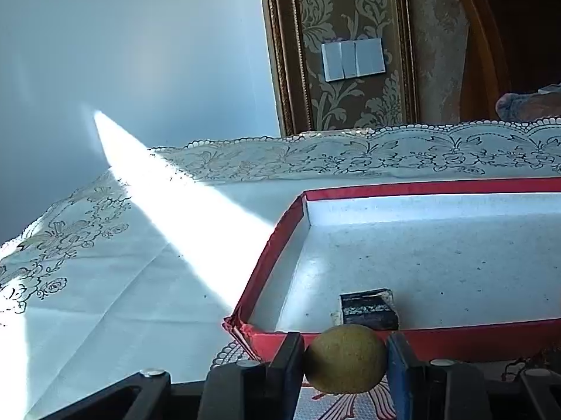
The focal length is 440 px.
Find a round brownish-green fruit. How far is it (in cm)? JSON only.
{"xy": [347, 359], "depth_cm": 13.8}
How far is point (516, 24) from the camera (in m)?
1.199
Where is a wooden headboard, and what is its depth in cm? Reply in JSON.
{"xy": [532, 34], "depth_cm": 126.0}
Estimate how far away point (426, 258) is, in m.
0.331
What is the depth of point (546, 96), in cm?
114.4
